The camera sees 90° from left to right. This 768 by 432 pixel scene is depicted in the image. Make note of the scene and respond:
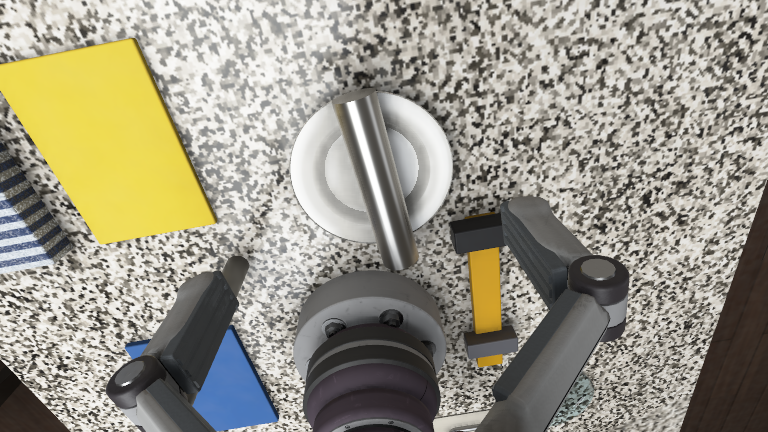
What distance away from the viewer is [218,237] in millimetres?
396

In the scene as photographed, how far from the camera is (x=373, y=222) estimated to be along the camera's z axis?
342 mm

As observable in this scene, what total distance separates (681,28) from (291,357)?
0.521m

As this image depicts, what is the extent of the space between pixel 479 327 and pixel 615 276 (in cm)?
40.2

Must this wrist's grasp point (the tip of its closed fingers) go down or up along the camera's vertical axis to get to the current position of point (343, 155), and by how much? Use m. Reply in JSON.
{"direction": "up", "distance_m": 0.068}

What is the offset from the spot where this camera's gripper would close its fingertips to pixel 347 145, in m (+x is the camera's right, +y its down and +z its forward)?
(-0.022, -0.069, 0.180)

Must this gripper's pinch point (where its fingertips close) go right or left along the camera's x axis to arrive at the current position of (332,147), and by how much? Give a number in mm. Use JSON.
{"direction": "left", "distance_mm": 40}

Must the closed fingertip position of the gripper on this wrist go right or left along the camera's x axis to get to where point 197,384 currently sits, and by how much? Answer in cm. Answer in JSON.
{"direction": "left", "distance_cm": 4.3}

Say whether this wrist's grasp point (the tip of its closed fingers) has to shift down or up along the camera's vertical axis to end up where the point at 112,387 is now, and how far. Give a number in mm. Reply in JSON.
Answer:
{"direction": "down", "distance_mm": 28}

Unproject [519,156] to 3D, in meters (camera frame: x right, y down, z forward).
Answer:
(0.130, -0.057, 0.371)

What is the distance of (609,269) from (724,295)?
1.796 ft

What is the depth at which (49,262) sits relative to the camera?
36.5cm

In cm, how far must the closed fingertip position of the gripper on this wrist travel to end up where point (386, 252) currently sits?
22.7

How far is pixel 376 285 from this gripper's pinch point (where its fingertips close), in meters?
0.282

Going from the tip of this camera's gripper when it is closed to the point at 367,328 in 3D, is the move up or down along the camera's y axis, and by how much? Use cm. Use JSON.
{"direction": "down", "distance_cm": 9.6}

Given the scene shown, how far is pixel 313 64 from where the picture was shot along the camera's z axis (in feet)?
1.053

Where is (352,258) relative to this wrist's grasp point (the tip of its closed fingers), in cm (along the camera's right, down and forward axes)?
(-2.7, 3.3, 29.0)

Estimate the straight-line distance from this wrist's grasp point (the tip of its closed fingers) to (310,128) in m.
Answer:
0.228

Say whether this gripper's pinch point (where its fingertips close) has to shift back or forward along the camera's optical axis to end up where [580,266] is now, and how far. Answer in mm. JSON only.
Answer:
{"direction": "back", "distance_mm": 41}

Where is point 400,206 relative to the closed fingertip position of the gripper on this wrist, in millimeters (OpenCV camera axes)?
(21, -21, 207)
